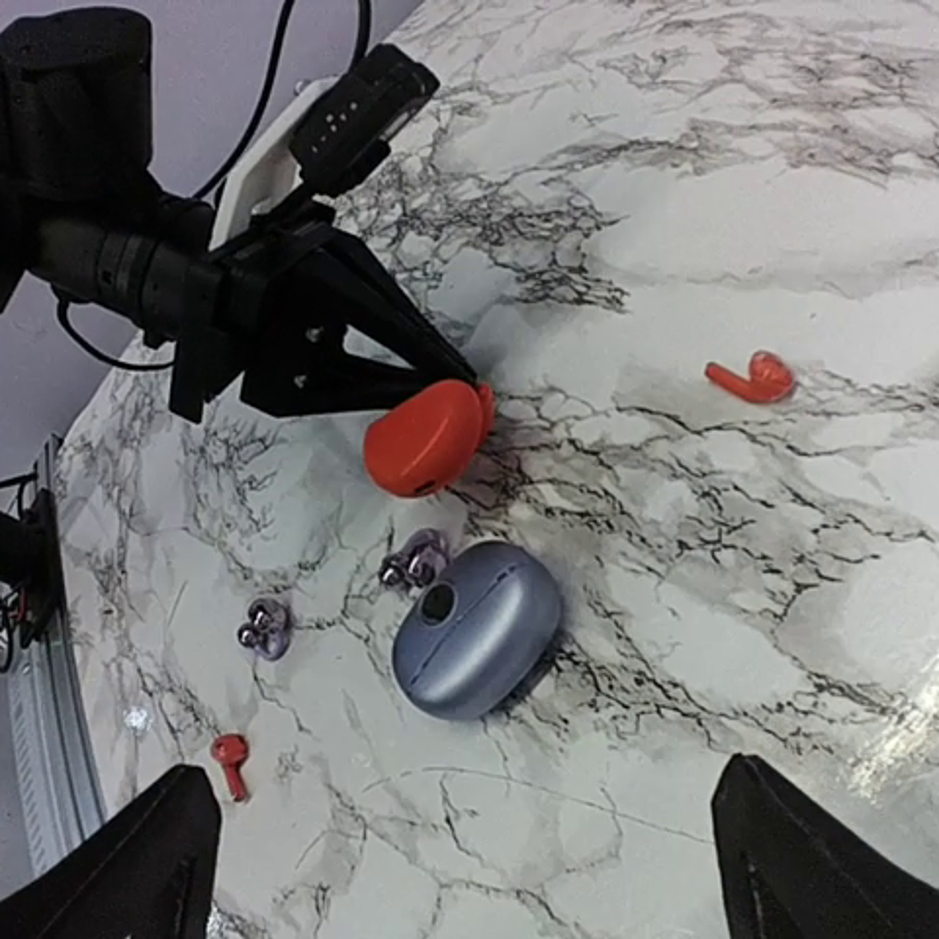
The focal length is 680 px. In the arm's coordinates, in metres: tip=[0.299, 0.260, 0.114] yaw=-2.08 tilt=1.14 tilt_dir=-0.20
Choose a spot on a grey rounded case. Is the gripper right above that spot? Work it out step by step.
Grey rounded case: at (482, 626)
Going straight down, the gripper lands at: (676, 819)
Gap right in the picture ≈ -0.046 m
Gap up in the picture ≈ 0.064 m
Picture right, in the arm's axes = (cos(yaw), sin(yaw)) = (cos(-2.08), sin(-2.08)) = (-0.487, -0.873)
Picture up, in the arm's axes = (-sin(yaw), cos(yaw)) = (0.873, -0.487)
Move = gap right · picture right + gap up · picture up = -0.046 · (-0.487, -0.873) + 0.064 · (0.873, -0.487) = (0.078, 0.009) m
Target = tip + move = (0.299, 0.260) + (0.078, 0.009) = (0.377, 0.269) m
Distance to move = √(0.078² + 0.009²) = 0.079 m
Lined up (within 0.02 m)? 0.079 ≥ 0.02, so no
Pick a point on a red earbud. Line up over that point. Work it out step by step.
Red earbud: at (767, 382)
Going straight down, the gripper lands at: (676, 819)
Gap right in the picture ≈ 0.056 m
Gap up in the picture ≈ 0.125 m
Picture right, in the arm's axes = (cos(yaw), sin(yaw)) = (cos(-2.08), sin(-2.08)) = (-0.487, -0.873)
Picture up, in the arm's axes = (-sin(yaw), cos(yaw)) = (0.873, -0.487)
Move = gap right · picture right + gap up · picture up = 0.056 · (-0.487, -0.873) + 0.125 · (0.873, -0.487) = (0.082, -0.110) m
Target = tip + move = (0.299, 0.260) + (0.082, -0.110) = (0.381, 0.150) m
Distance to move = √(0.082² + (-0.110)²) = 0.137 m
Lined up before moving (within 0.02 m)? 0.137 ≥ 0.02, so no
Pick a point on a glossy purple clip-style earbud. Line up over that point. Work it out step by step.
Glossy purple clip-style earbud: at (415, 566)
Going straight down, the gripper lands at: (676, 819)
Gap right in the picture ≈ -0.083 m
Gap up in the picture ≈ 0.099 m
Picture right, in the arm's axes = (cos(yaw), sin(yaw)) = (cos(-2.08), sin(-2.08)) = (-0.487, -0.873)
Picture up, in the arm's axes = (-sin(yaw), cos(yaw)) = (0.873, -0.487)
Move = gap right · picture right + gap up · picture up = -0.083 · (-0.487, -0.873) + 0.099 · (0.873, -0.487) = (0.127, 0.024) m
Target = tip + move = (0.299, 0.260) + (0.127, 0.024) = (0.426, 0.284) m
Distance to move = √(0.127² + 0.024²) = 0.129 m
Lined up before moving (within 0.02 m)? 0.129 ≥ 0.02, so no
